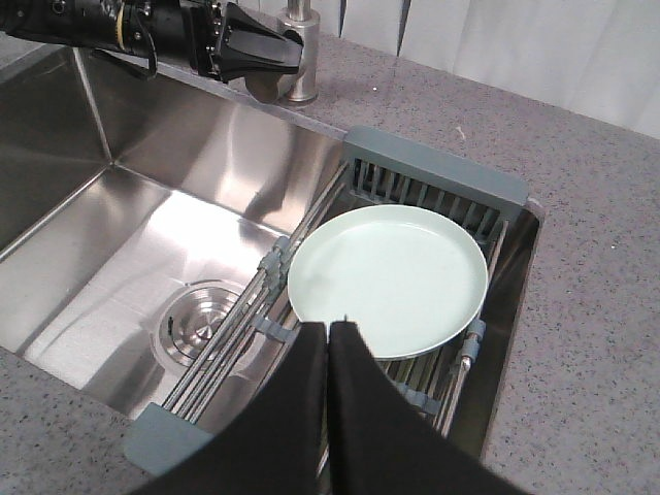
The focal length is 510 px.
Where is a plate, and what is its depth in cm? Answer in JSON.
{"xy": [393, 268], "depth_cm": 49.4}
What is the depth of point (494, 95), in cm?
60.8
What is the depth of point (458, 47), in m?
0.612
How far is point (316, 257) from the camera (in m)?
0.507
